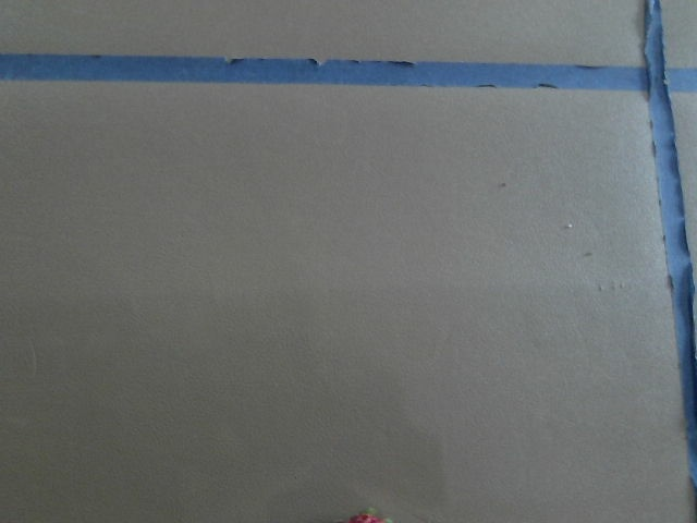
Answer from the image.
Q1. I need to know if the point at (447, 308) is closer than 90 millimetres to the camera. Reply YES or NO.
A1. NO

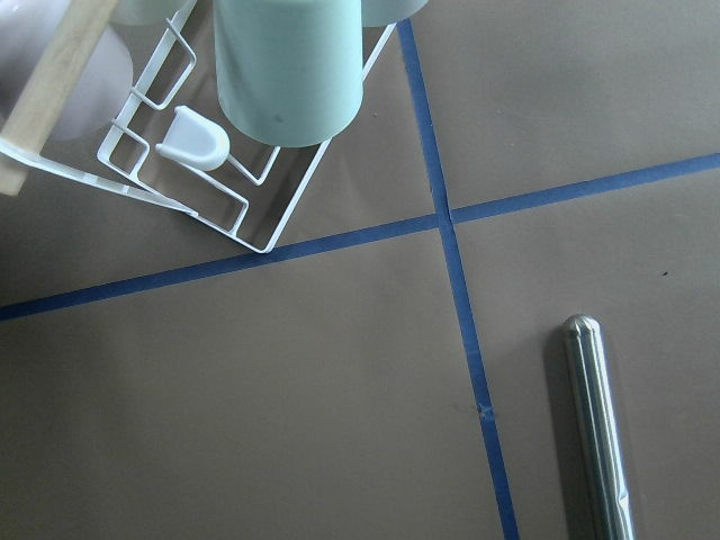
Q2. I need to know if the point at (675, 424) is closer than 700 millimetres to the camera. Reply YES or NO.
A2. YES

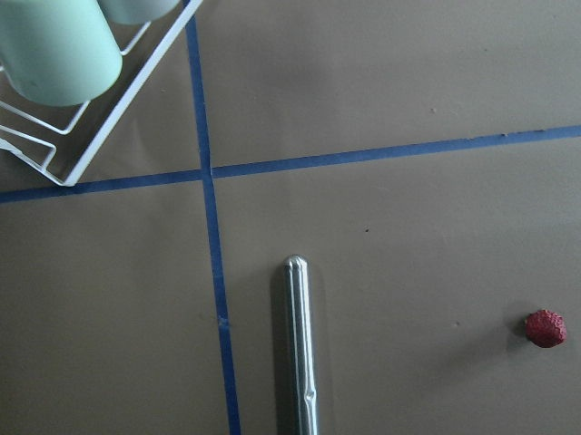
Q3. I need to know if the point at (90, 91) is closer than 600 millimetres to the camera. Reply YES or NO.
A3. YES

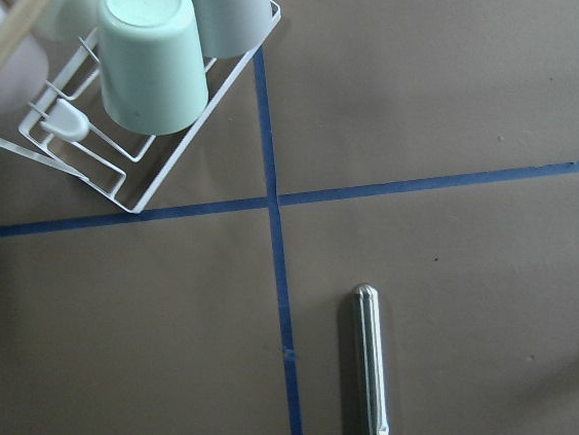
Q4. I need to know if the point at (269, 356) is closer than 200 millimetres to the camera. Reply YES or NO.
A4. NO

